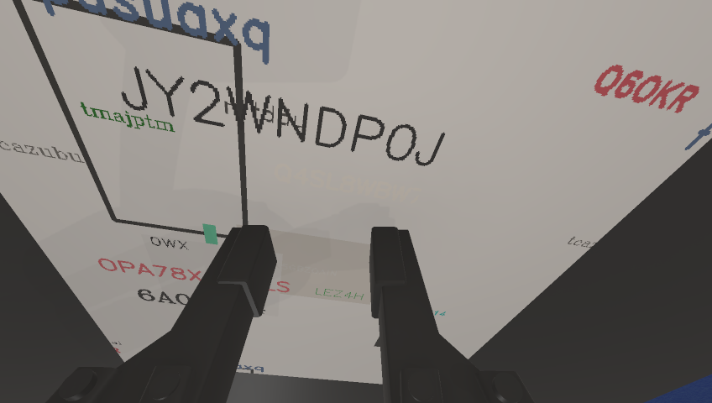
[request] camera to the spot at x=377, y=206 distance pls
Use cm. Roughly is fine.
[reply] That's 9 centimetres.
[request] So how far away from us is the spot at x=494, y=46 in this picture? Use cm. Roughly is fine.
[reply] Around 6 centimetres.
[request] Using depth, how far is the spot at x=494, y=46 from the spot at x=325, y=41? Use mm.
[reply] Roughly 39 millimetres.
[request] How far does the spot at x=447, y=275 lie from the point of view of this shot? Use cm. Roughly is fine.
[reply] About 12 centimetres from the camera.
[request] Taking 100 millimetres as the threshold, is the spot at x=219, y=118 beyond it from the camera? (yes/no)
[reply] No.
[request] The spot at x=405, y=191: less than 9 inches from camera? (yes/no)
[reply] Yes.
